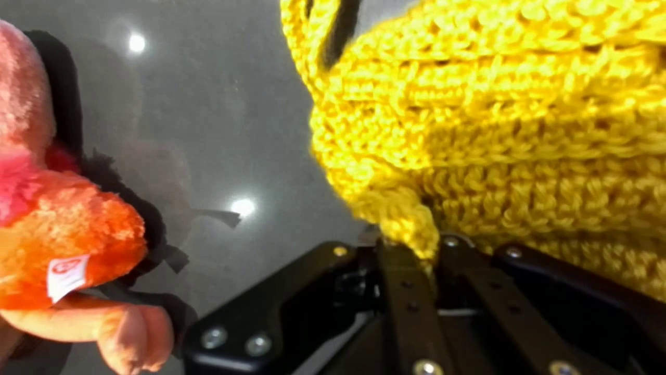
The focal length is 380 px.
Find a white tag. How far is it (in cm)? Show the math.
Location: (67, 276)
Edge pixels: (46, 282), (85, 277)
Size in pixels = √((85 - 46)² + (282 - 277)²) = 39 px
Real size ≈ 1.9 cm
Distance = focal length × real size / size in pixels = 380 × 1.9 / 39 = 18.5 cm
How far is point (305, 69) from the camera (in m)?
0.166
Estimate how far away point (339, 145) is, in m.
0.155
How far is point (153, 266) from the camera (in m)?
0.236
